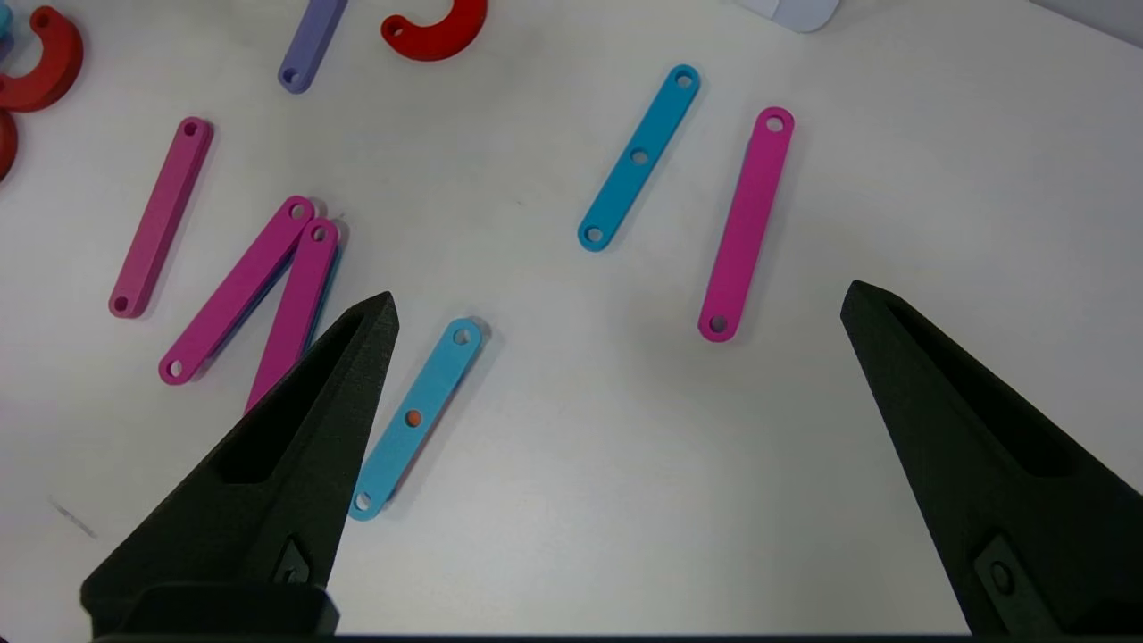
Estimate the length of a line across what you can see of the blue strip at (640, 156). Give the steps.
Real size ≈ 12.0 cm
Edge pixels: (586, 248), (693, 68)
Apparent size = √((693 − 586)² + (248 − 68)²) = 209 px
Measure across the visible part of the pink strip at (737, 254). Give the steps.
Real size ≈ 13.4 cm
Edge pixels: (713, 342), (779, 107)
Apparent size = √((779 − 713)² + (342 − 107)²) = 244 px
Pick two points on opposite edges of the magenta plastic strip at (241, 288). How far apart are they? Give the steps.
Real size ≈ 13.0 cm
Edge pixels: (168, 383), (309, 201)
Apparent size = √((309 − 168)² + (383 − 201)²) = 230 px
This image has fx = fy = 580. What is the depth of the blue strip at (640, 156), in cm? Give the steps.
Depth = focal length × real size / apparent size = 580 × 12.0 / 209 = 33.3 cm
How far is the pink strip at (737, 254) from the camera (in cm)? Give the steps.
Depth = focal length × real size / apparent size = 580 × 13.4 / 244 = 31.9 cm
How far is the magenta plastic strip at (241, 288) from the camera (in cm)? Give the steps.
Depth = focal length × real size / apparent size = 580 × 13.0 / 230 = 32.8 cm
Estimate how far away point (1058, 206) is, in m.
0.305
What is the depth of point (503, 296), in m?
0.325
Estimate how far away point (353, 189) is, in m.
0.343
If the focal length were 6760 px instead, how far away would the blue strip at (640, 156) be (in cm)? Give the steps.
Depth = focal length × real size / apparent size = 6760 × 12.0 / 209 = 388.1 cm
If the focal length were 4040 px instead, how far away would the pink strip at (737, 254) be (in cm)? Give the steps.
Depth = focal length × real size / apparent size = 4040 × 13.4 / 244 = 221.9 cm
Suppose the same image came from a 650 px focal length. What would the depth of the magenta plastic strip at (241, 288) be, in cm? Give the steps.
Depth = focal length × real size / apparent size = 650 × 13.0 / 230 = 36.7 cm
